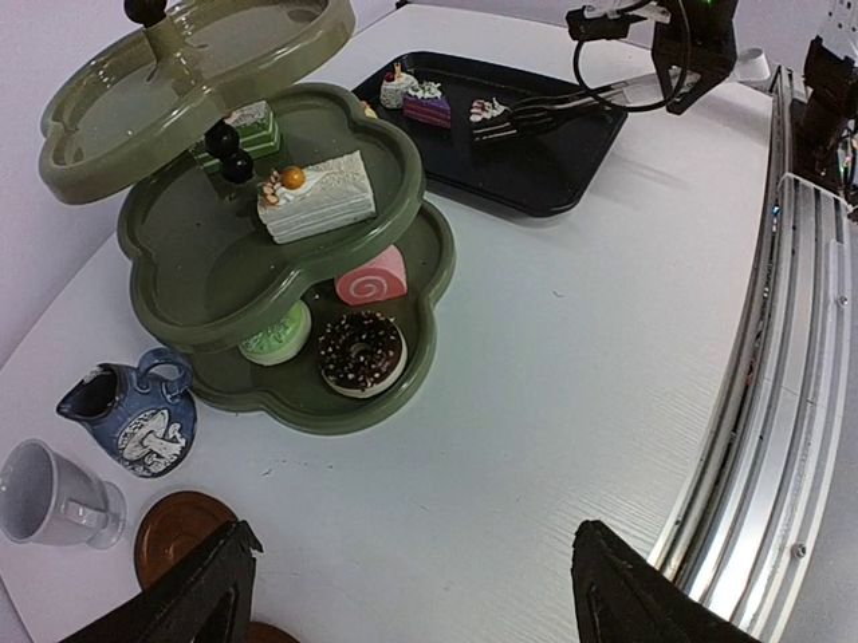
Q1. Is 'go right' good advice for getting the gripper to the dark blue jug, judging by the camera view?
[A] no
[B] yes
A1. A

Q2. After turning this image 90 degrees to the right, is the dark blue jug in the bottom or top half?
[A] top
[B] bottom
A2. A

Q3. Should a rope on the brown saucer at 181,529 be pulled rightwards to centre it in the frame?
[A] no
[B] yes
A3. B

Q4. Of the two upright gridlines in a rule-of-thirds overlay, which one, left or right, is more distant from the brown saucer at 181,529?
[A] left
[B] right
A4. B

